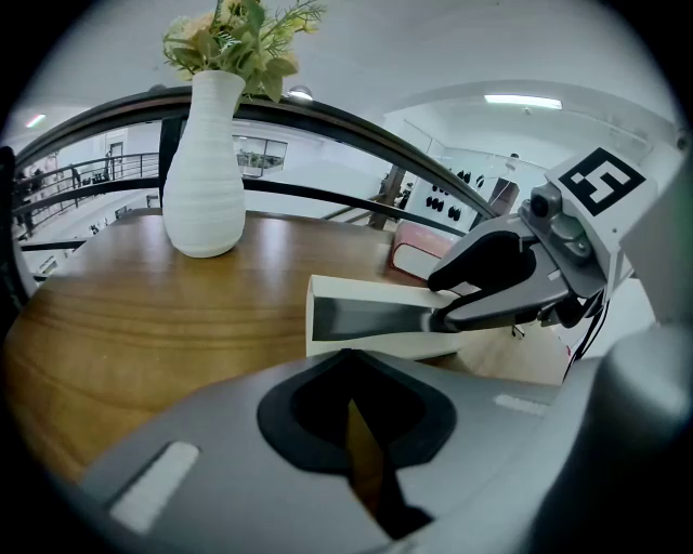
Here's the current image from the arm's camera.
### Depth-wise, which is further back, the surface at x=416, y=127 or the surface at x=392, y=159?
surface at x=416, y=127

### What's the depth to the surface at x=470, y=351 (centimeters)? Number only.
16.0

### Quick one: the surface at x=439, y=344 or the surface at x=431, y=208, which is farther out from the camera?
surface at x=431, y=208

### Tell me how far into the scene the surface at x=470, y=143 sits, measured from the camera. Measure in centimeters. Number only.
235.1

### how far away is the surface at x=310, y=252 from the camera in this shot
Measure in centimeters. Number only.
24.4

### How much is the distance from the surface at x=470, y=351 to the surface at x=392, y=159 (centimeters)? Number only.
54.0

